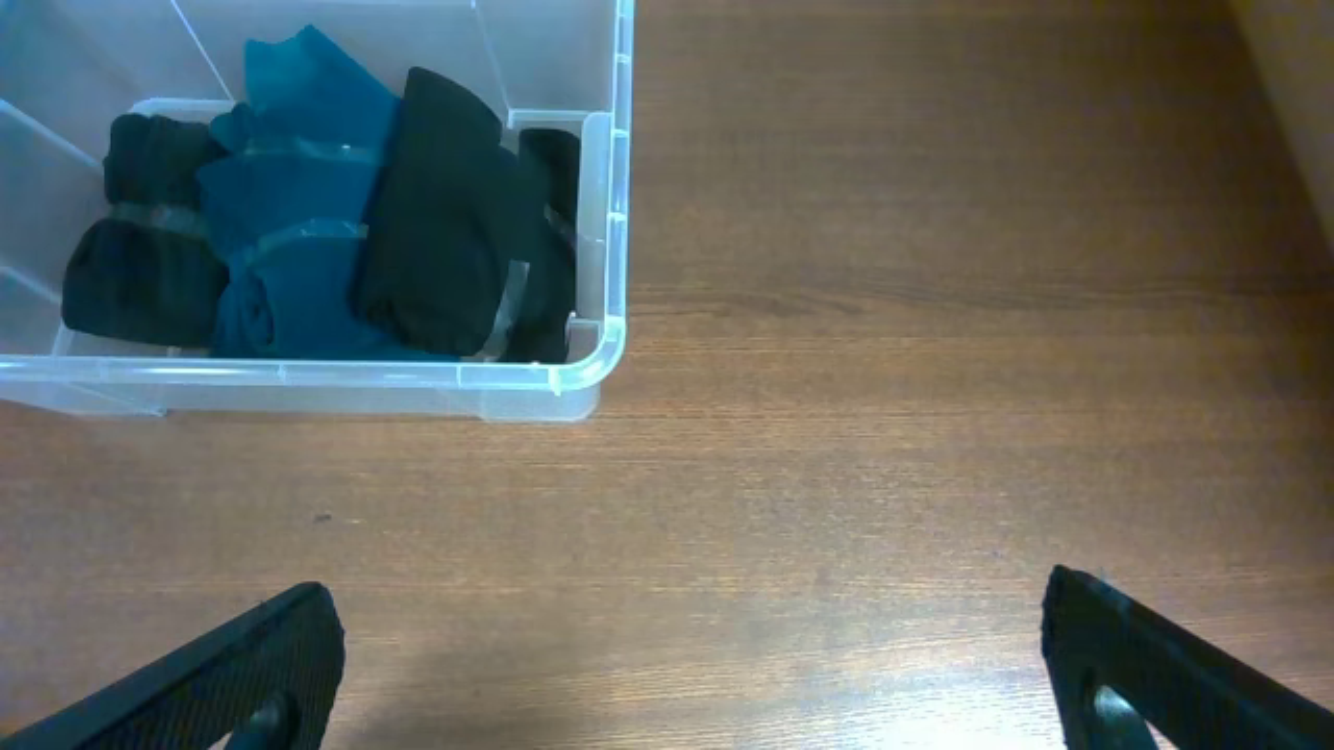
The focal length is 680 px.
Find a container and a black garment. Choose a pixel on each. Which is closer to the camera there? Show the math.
Container: pixel (105, 59), depth ~ 46.2 cm
Black garment: pixel (146, 278), depth ~ 41.0 cm
Compare the depths: 41.0 < 46.2
Closer: black garment
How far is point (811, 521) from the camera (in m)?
0.427
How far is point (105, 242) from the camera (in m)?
0.417
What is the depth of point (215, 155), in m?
0.435
